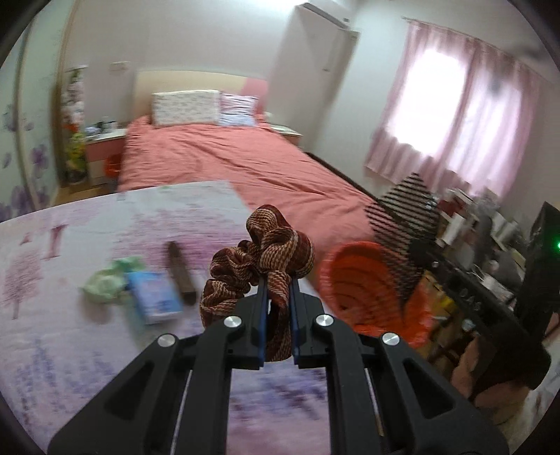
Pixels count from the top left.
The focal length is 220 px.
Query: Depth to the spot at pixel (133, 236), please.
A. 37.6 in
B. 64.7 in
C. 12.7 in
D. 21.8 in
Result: C
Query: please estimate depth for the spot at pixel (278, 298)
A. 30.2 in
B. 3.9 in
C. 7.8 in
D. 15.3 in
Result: B
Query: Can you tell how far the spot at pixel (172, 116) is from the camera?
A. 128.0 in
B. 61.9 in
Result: B
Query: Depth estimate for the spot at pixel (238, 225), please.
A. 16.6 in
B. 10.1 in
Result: A
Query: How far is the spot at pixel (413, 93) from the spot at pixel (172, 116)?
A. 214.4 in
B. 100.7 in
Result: B
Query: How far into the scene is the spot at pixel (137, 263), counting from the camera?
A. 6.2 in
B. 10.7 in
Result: B
